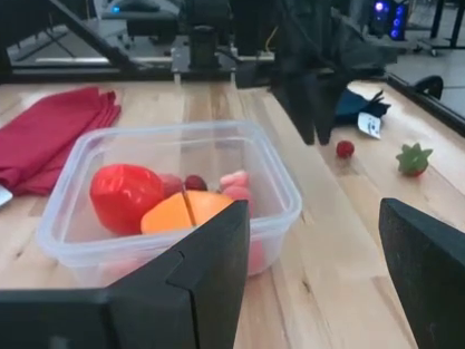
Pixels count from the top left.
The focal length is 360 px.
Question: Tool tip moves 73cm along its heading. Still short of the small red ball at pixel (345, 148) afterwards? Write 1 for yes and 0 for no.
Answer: 0

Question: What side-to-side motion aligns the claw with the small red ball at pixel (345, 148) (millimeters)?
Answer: right 69

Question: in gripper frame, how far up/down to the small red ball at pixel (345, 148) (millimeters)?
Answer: down 103

